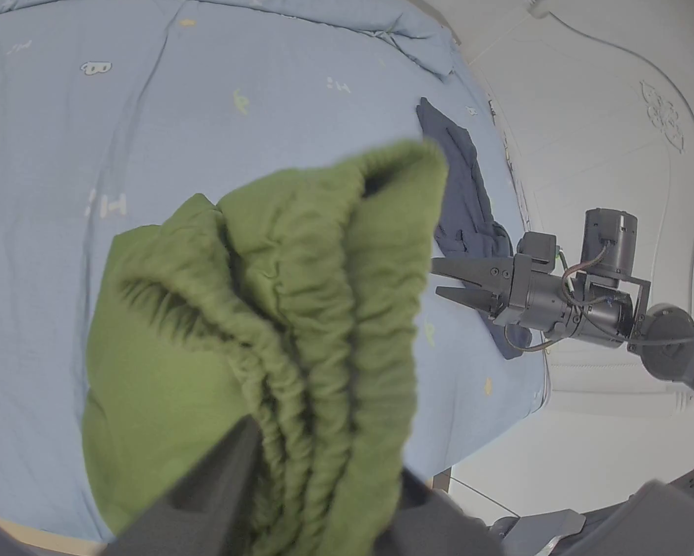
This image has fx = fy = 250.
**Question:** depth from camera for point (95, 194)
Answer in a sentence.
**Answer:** Point (95, 194) appears at a camera distance of 7.3 in.

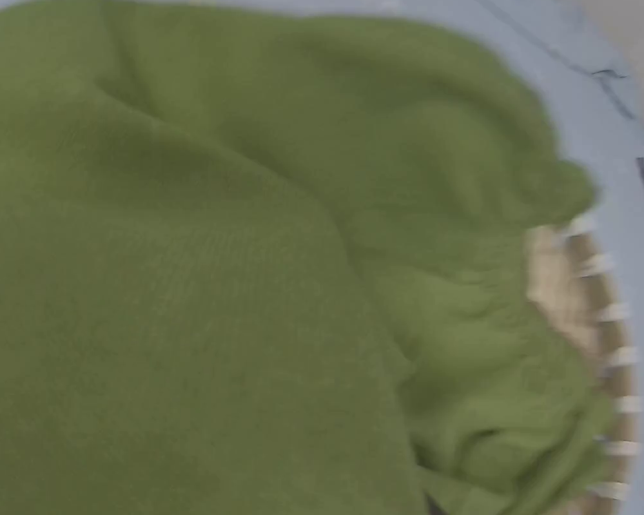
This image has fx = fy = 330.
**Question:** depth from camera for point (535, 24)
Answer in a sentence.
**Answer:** Point (535, 24) appears at a camera distance of 19.0 in.

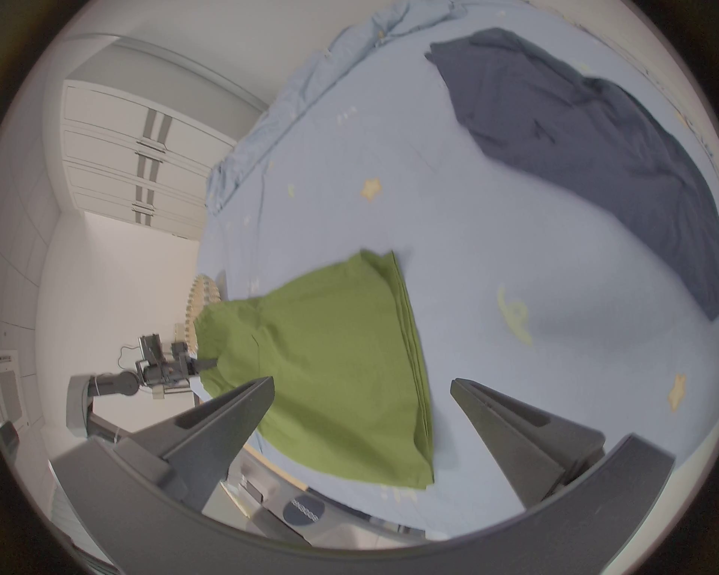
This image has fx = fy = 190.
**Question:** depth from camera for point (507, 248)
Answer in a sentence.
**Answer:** Point (507, 248) appears at a camera distance of 5.9 in.

